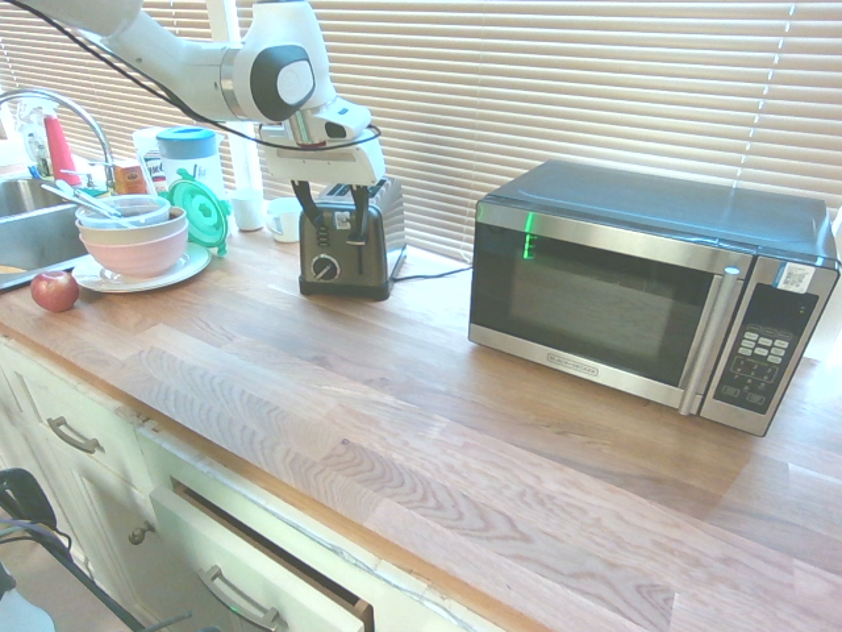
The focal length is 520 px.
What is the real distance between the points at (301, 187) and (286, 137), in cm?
8.8
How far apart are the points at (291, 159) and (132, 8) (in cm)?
36.1
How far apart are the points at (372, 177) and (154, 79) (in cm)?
30.0
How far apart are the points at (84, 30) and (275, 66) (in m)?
0.197
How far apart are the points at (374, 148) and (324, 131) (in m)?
0.074
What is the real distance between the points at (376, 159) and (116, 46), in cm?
33.8
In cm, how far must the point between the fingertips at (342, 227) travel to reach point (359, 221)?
5.0
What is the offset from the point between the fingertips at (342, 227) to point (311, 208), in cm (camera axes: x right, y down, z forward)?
-5.1, -2.8, -1.6
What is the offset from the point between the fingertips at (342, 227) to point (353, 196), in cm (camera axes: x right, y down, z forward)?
2.7, -3.6, -6.8
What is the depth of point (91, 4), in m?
0.428
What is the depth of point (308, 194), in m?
0.856
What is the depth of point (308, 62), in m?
0.654
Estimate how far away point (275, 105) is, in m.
0.630
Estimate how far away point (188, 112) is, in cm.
68.1
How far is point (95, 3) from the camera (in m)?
0.429
